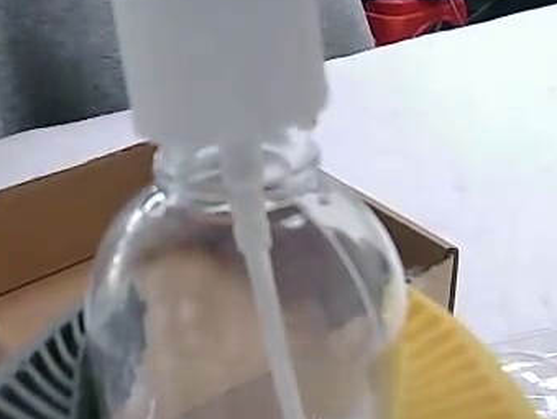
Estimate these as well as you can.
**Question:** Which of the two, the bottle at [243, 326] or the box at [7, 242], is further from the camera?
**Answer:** box

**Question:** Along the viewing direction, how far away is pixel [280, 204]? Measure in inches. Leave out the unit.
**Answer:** 4.9

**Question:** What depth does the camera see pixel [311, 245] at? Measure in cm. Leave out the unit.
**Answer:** 12.9

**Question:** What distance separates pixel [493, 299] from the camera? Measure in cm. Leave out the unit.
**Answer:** 32.5

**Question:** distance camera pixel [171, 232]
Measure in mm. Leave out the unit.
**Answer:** 128

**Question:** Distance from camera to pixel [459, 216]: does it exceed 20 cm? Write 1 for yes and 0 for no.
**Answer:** 1

